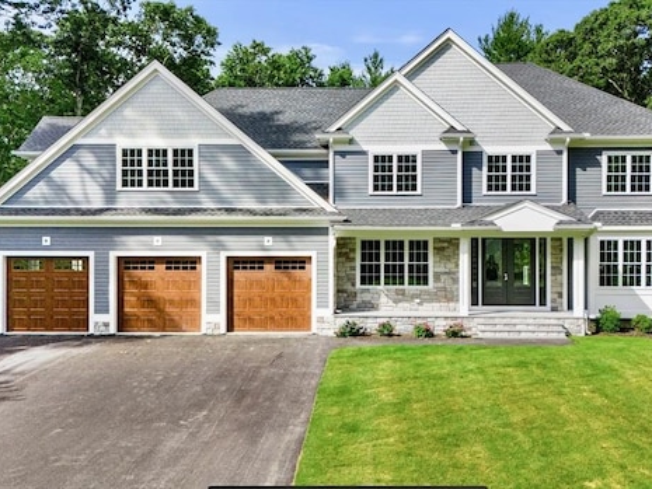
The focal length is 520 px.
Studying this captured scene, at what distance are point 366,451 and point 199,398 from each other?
3951mm

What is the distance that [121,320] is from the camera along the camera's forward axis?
15256 mm

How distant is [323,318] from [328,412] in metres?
6.16

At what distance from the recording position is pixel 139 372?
1145cm

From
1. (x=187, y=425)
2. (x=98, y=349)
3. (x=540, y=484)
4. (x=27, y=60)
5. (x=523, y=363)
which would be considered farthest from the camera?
(x=27, y=60)

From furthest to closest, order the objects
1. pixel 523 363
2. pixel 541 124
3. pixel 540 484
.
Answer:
pixel 541 124, pixel 523 363, pixel 540 484

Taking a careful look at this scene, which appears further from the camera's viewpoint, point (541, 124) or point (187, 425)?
point (541, 124)

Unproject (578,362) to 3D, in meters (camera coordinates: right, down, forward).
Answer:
(5.53, 2.58, 11.20)

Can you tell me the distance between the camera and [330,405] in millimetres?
8983

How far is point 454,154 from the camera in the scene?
631 inches

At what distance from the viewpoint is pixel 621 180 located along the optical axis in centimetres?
1621

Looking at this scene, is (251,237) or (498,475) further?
(251,237)

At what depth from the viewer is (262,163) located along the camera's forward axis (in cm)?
1520

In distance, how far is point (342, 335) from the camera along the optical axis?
1454 cm

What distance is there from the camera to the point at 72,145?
15.4 metres

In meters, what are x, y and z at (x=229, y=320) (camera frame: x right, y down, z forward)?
(-2.75, 2.16, 15.09)

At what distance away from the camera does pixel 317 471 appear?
650 centimetres

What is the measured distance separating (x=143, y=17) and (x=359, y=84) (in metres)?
16.0

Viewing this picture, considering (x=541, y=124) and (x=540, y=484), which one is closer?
(x=540, y=484)

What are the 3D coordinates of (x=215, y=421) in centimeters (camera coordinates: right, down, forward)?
(-180, 288, 862)

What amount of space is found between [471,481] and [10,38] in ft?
78.9

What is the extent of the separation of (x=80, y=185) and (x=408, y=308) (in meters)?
10.3

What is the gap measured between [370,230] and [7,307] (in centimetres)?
1061
